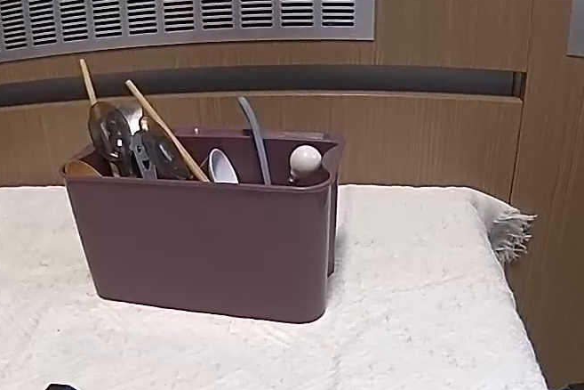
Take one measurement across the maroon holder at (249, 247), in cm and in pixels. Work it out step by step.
True size: about 13.1 cm
Edge pixels: (191, 310), (206, 129)
Size in pixels = sqrt((206 - 191)^2 + (310 - 129)^2) = 182 px
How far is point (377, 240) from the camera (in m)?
0.46
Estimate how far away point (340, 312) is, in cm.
38.0
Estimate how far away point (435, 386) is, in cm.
31.6
